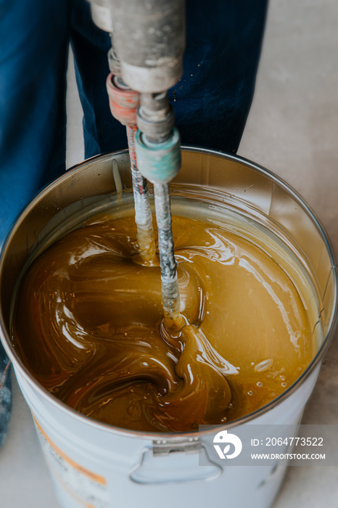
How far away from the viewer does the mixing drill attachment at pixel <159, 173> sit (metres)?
That's 0.746 m.
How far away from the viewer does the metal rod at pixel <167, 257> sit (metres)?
That's 0.871 m.
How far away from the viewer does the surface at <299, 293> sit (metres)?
That's 1.016 m.
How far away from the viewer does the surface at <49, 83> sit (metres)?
That's 0.979 m.
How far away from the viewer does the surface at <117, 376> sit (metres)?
That's 0.938 m.
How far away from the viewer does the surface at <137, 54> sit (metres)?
That's 0.661 m.
